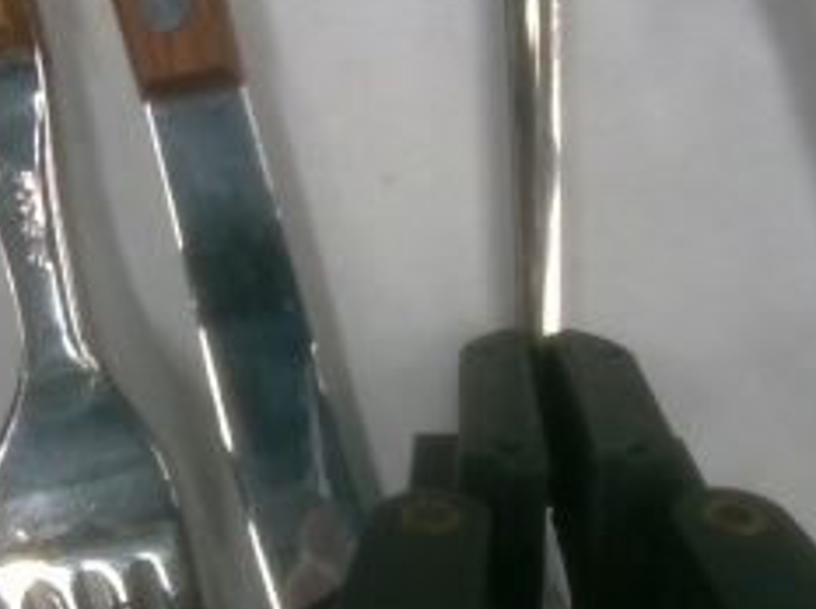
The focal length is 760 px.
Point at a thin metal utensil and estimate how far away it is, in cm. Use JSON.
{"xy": [278, 432], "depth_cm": 10.4}
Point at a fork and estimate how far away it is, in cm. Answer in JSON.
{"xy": [82, 547], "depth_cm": 9.3}
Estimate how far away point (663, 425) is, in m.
0.076
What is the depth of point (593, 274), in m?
0.111
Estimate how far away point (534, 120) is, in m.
0.108
